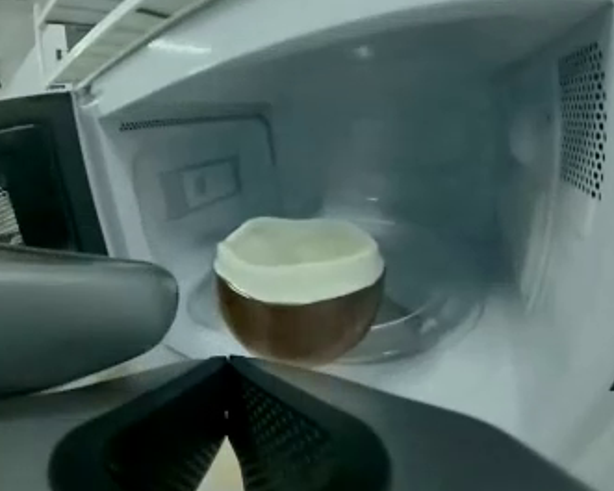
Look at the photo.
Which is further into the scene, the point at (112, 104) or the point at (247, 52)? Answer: the point at (112, 104)
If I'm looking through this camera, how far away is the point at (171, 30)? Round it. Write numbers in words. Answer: ten centimetres
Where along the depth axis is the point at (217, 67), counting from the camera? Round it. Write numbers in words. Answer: eleven centimetres
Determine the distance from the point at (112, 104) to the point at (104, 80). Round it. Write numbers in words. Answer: two centimetres
